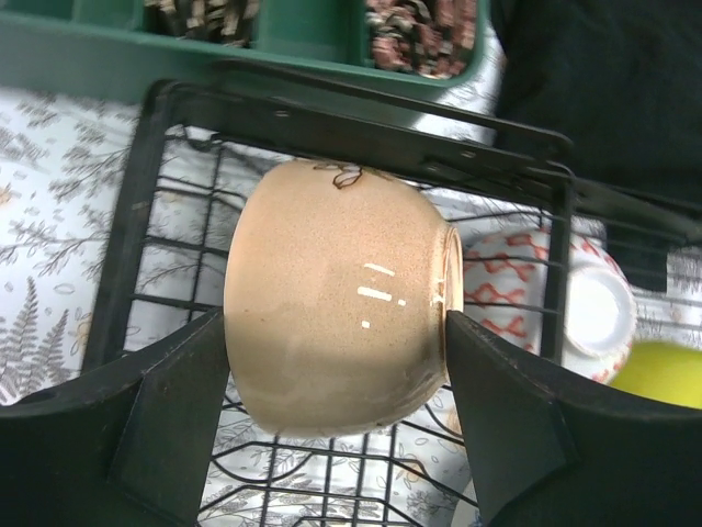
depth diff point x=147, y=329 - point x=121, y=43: 0.061 metres.
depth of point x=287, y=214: 0.142 metres.
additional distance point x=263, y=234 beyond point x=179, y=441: 0.035 metres.
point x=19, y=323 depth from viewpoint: 0.244 metres.
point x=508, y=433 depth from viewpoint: 0.094 metres.
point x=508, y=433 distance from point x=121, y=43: 0.220 metres.
